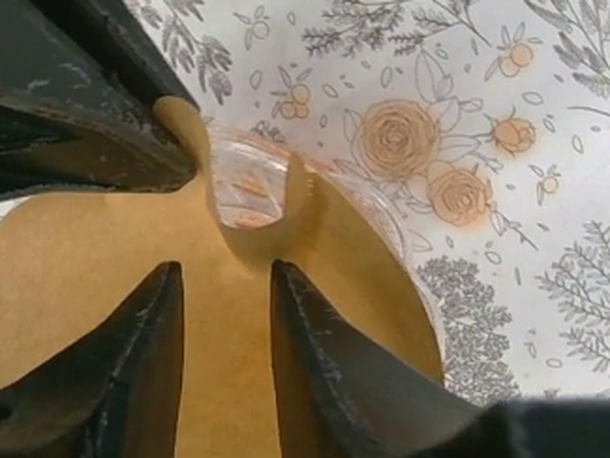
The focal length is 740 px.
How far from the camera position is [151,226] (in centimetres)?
16.6

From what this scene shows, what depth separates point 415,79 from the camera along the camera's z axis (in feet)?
1.178

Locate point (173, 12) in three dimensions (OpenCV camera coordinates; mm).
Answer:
(-64, -106, 350)

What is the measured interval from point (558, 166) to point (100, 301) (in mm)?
266

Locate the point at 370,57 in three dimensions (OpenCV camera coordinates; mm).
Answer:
(31, -83, 357)

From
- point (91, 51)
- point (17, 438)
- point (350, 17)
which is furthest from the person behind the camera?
point (350, 17)

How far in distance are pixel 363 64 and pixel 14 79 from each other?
0.281 metres

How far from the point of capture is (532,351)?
37.4 cm

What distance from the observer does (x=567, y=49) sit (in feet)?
1.186

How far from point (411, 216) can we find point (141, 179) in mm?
236

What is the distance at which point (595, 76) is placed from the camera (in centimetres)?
36.3

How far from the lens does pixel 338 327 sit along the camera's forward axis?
0.106 meters

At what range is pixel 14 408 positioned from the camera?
75mm

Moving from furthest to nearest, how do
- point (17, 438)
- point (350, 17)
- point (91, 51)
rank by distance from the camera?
1. point (350, 17)
2. point (91, 51)
3. point (17, 438)

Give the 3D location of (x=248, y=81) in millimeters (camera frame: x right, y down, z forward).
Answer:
(-28, -72, 355)

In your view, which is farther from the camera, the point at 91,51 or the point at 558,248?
the point at 558,248

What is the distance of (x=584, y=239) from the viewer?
1.213 ft

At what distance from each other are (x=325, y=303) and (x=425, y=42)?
0.873ft

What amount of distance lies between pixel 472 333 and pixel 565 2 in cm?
16.5

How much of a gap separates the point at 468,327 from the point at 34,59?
0.306m

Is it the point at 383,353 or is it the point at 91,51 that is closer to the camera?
the point at 383,353

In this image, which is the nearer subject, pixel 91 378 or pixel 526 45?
pixel 91 378

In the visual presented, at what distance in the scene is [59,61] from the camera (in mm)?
103
